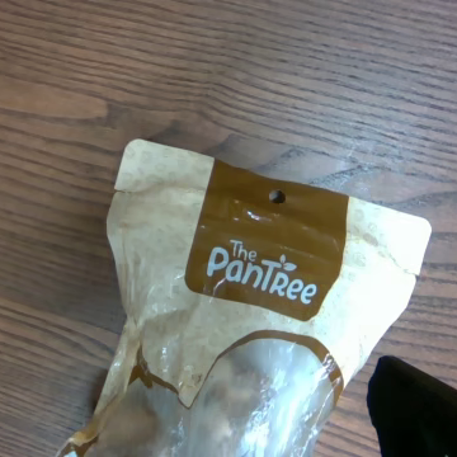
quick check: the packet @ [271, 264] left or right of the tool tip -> Compared with the jaws, the packet @ [271, 264] is off to the right.
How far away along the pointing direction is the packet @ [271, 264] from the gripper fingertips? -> To be level with the packet @ [271, 264], the gripper must still advance 3.5 inches.
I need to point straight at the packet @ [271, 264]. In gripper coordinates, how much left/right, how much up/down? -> In the tool frame, pointing the fingers straight at the packet @ [271, 264] calls for a shift of 1.8 inches to the right and 0.9 inches down.
